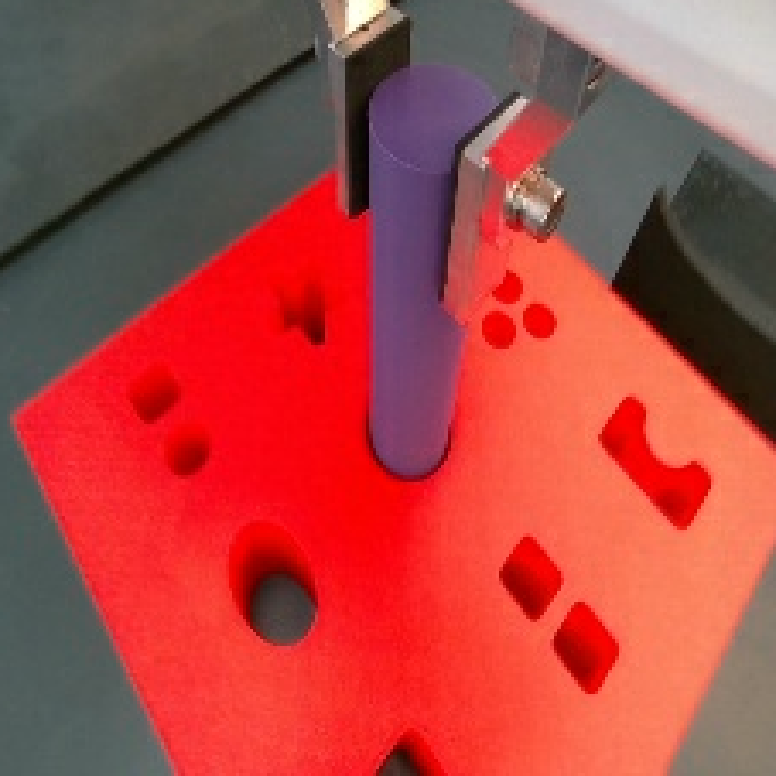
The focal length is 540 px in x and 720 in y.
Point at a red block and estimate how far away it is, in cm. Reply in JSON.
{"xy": [599, 524], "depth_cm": 20.8}
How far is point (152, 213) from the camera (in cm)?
32.2
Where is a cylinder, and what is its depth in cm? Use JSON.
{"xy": [418, 117], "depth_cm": 12.9}
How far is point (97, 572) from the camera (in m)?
0.19
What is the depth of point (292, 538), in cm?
20.0
